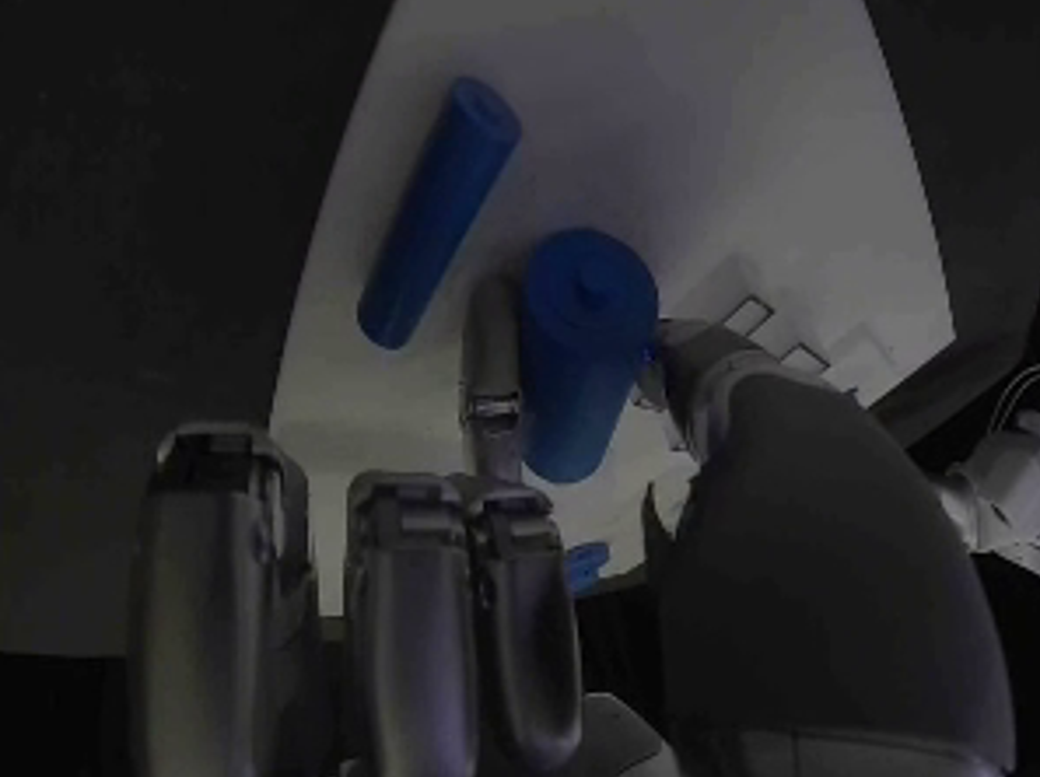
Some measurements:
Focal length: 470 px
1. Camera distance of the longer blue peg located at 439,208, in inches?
3.1 inches
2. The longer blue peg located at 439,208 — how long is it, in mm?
51 millimeters
